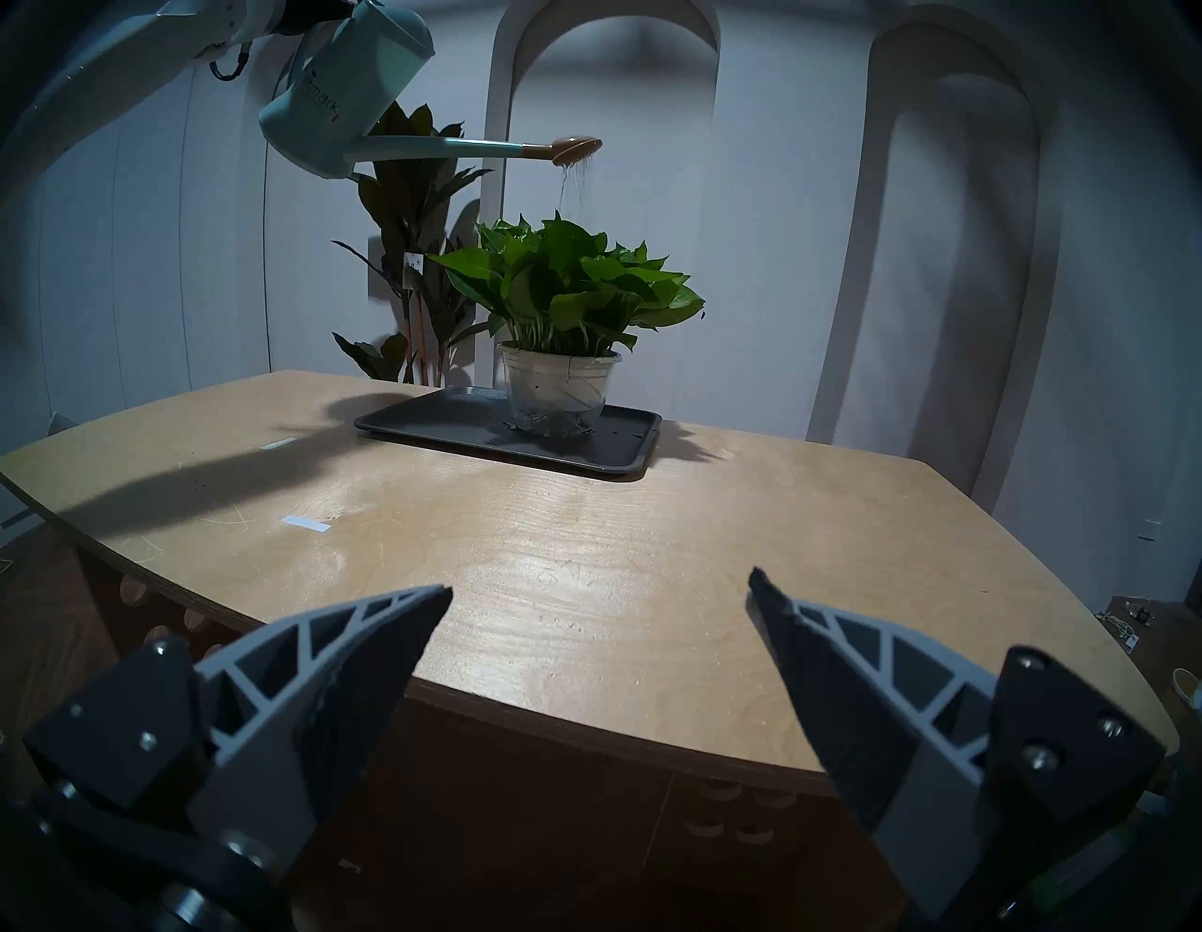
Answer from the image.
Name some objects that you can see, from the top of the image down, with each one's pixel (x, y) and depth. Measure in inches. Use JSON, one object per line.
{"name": "green potted plant", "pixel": [408, 200], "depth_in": 58.8}
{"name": "green potted plant", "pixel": [564, 299], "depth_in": 19.1}
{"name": "black tray", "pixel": [621, 441], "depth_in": 24.3}

